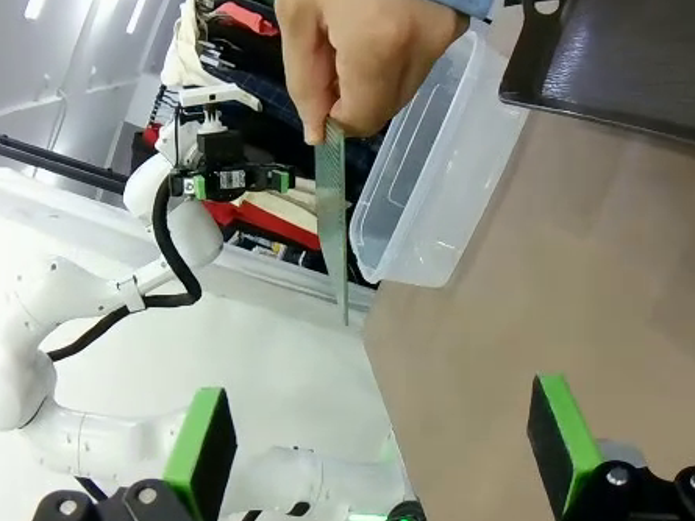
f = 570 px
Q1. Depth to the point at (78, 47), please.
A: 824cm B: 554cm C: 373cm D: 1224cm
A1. C: 373cm

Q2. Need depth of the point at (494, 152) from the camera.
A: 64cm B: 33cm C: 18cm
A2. A: 64cm

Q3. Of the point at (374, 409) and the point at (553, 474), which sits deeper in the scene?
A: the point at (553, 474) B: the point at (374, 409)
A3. B: the point at (374, 409)

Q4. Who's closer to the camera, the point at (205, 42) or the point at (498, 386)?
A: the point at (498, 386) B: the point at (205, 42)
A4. A: the point at (498, 386)

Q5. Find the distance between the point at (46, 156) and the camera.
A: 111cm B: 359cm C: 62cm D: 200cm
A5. D: 200cm

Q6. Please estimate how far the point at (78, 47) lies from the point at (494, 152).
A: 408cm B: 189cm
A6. A: 408cm

